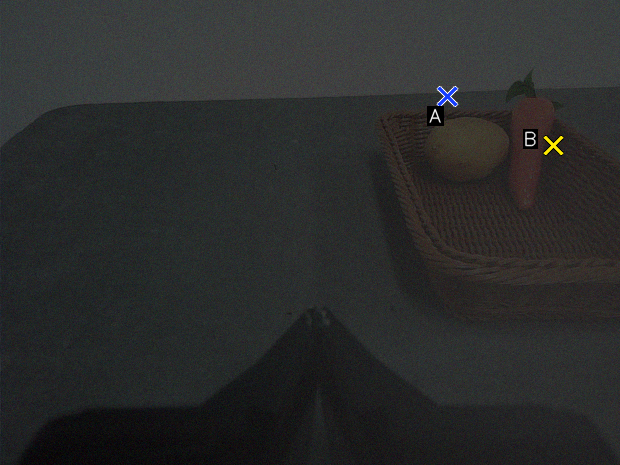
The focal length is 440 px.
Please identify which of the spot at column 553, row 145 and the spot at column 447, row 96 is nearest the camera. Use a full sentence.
In the comparison between the spot at column 553, row 145 and the spot at column 447, row 96, the closer to the camera is the spot at column 553, row 145.

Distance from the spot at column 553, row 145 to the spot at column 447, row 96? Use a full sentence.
The distance separating the spot at column 447, row 96 and the spot at column 553, row 145 is roughly 33.7 cm.

